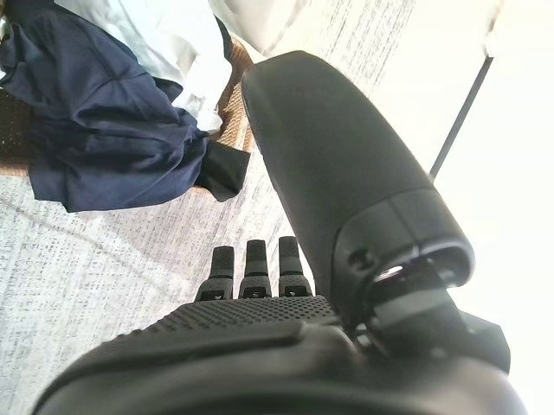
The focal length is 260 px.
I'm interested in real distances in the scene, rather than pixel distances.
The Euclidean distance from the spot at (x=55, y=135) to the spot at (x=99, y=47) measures seventeen centimetres.
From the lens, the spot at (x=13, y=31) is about thirty-three centimetres away.
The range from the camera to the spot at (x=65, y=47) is thirty-five centimetres.
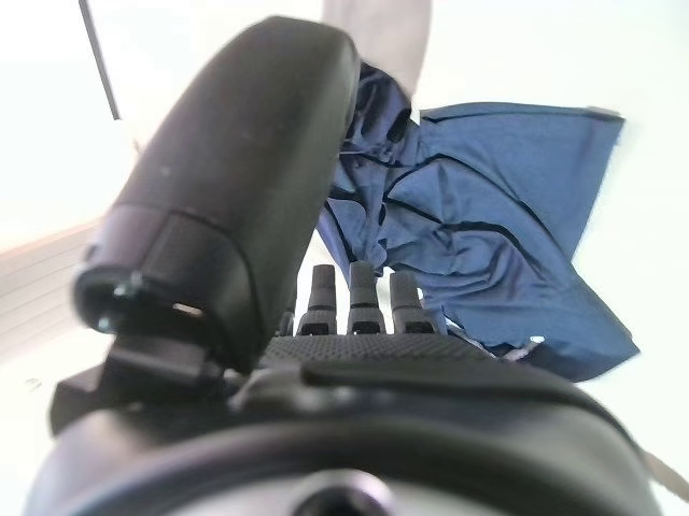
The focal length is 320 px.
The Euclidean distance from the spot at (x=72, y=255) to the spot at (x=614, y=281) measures three hundred twenty-three centimetres.
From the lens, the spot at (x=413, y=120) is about thirty-three centimetres away.
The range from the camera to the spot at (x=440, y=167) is thirty-one centimetres.
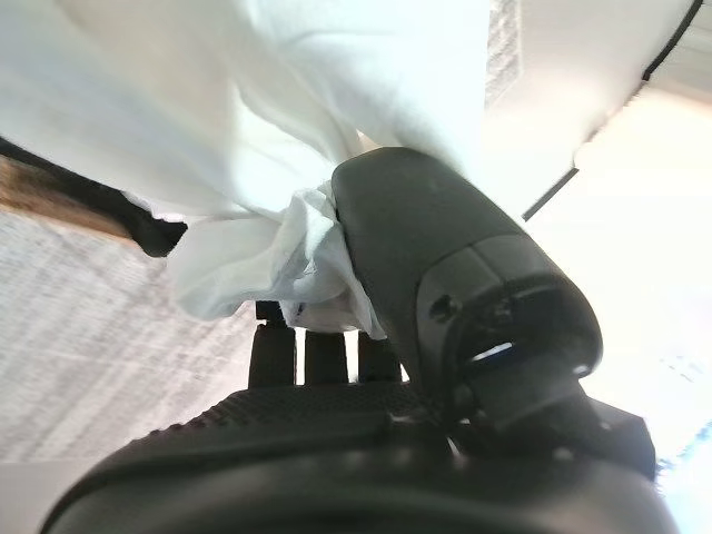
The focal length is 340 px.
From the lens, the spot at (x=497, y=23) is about one hundred twenty-nine centimetres away.
